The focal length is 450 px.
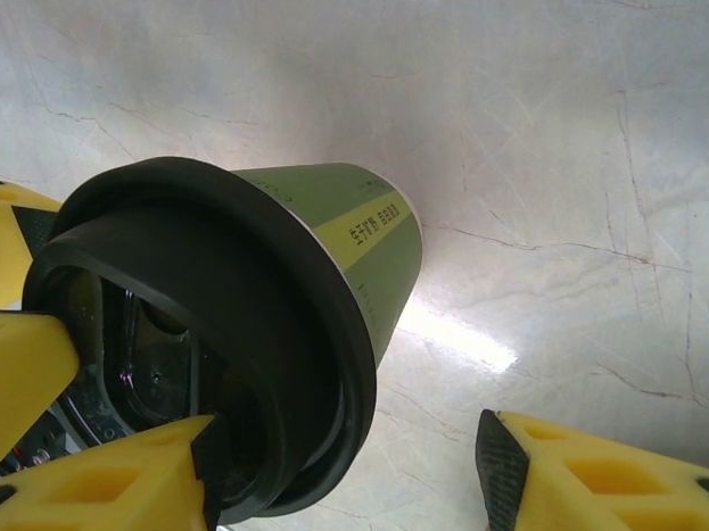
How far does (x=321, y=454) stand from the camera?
101 mm

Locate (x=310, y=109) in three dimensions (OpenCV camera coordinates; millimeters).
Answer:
(-19, -65, 186)

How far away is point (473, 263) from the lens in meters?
0.181

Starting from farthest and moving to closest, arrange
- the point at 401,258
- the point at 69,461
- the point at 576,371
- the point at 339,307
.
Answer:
the point at 576,371 → the point at 401,258 → the point at 339,307 → the point at 69,461

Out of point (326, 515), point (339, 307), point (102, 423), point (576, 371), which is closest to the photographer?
point (339, 307)

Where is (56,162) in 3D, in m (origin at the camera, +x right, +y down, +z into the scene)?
(-0.173, -0.060, 0.254)

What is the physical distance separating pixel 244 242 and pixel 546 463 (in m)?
0.066

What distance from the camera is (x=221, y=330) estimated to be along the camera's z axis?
77 millimetres

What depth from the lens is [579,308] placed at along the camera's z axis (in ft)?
0.562

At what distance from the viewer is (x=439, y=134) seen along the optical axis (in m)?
0.170

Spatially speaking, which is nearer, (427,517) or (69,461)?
(69,461)

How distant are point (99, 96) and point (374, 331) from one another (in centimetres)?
20.8

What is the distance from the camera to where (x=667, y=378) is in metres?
0.168

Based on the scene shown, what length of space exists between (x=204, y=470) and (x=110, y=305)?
4.3 centimetres

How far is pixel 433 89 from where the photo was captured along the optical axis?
165 mm

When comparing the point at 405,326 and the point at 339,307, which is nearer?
the point at 339,307

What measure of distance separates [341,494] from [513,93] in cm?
22.3

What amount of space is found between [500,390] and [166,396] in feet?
0.468

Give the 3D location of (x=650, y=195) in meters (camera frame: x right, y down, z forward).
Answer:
(0.099, -0.024, 0.151)

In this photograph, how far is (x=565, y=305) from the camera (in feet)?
0.568

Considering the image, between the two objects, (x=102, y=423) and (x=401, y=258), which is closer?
(x=102, y=423)

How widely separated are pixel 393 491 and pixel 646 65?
8.64 inches

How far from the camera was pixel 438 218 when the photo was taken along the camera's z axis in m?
0.180
